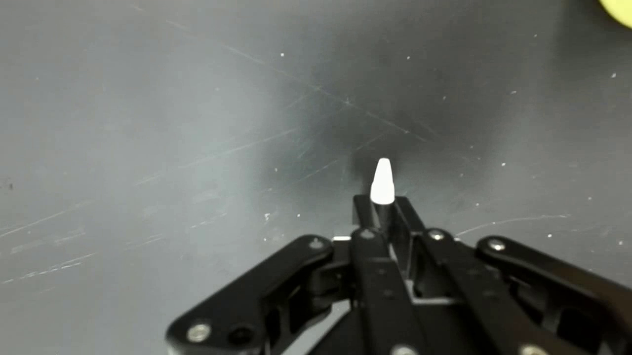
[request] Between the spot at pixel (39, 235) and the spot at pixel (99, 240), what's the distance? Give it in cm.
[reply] 3 cm
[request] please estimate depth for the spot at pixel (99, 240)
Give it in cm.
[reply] 21 cm
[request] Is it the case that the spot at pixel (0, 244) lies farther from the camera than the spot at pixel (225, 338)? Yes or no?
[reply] yes
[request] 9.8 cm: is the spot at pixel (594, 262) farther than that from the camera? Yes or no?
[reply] yes
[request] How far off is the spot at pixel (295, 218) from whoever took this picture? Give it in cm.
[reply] 21 cm
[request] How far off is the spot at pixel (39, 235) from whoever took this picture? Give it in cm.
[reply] 21 cm
